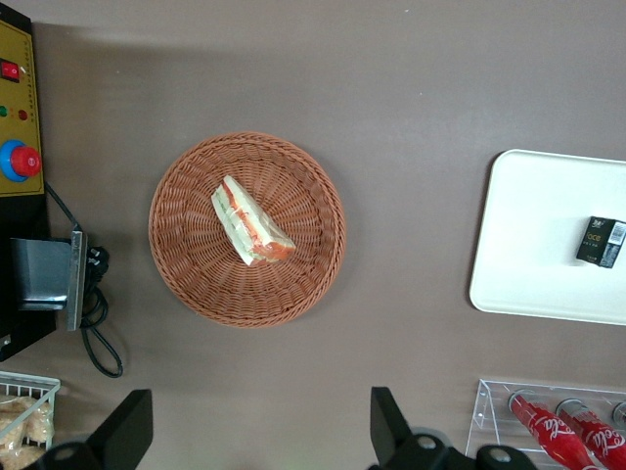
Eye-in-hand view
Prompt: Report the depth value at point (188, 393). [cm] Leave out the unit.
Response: 67.0

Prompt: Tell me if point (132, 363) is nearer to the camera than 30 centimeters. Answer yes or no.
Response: No.

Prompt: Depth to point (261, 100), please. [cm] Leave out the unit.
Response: 58.0

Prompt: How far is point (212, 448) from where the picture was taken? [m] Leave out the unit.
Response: 0.691

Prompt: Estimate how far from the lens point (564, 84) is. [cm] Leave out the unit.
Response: 57.4

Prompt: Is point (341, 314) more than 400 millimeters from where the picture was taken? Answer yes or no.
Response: Yes.

